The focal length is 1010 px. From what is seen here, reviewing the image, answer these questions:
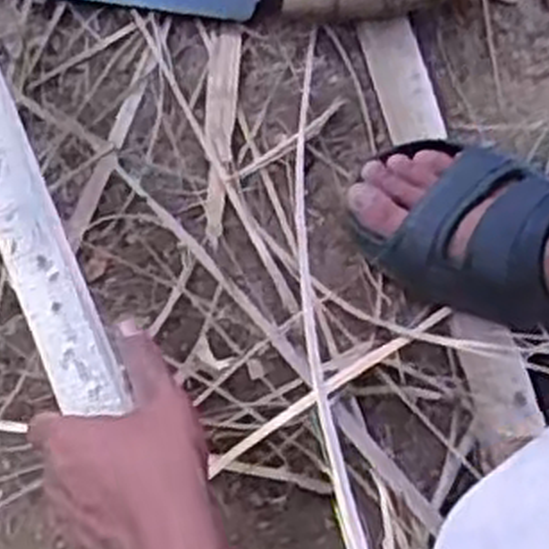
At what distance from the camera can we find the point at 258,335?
0.718 meters

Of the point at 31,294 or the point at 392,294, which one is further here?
the point at 392,294

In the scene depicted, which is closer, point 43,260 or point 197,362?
point 43,260

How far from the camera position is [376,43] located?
31.71 inches

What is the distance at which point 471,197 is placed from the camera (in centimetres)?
70.0

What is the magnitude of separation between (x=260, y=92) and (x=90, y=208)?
165mm

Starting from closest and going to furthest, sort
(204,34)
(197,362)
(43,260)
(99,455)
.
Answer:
(99,455) → (43,260) → (197,362) → (204,34)

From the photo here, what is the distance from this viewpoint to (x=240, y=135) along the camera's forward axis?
770mm

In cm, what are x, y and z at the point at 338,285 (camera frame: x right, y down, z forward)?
(4.6, 0.7, 74.2)

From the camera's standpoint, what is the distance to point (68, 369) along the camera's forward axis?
22.18 inches

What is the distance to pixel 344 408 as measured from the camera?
0.708m

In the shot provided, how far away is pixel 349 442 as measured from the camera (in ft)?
2.337

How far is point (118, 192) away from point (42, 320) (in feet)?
0.653

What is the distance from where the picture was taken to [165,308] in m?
0.716

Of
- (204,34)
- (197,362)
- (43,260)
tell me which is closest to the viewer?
(43,260)

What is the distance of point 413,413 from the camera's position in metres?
0.722

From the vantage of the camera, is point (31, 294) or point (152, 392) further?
point (31, 294)

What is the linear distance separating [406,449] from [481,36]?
0.341m

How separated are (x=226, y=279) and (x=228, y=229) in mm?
41

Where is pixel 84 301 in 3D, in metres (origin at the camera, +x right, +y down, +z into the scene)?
(-0.107, 0.015, 0.564)

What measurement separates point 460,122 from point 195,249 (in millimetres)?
234

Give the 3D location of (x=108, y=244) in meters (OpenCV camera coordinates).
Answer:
(-0.125, -0.023, 0.747)

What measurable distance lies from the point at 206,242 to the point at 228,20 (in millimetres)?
183
